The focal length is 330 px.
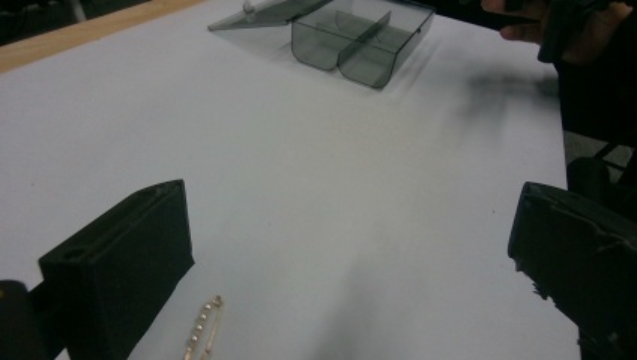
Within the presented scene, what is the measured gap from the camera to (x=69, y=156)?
9.61 inches

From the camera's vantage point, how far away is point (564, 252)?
0.06 m

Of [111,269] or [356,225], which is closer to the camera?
[111,269]

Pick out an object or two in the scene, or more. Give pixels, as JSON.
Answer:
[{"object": "small beaded chain", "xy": [199, 332]}]

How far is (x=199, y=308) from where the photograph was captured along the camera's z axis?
179 mm

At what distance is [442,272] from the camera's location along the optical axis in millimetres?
212

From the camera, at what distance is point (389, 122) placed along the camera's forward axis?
321mm

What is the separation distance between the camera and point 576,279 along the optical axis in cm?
6.1

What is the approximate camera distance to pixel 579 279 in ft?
0.20

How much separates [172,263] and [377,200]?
0.18 meters

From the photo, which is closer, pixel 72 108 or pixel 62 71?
pixel 72 108

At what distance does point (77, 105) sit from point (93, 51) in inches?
4.06

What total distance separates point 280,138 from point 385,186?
0.10 metres

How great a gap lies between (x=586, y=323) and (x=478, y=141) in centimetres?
28.5

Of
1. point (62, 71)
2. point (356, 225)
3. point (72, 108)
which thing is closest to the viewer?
point (356, 225)

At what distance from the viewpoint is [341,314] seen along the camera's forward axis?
0.610 ft

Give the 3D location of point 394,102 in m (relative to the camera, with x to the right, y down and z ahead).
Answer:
(0.081, -0.083, 0.348)

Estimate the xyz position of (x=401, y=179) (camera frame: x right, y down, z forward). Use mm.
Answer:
(68, -1, 268)
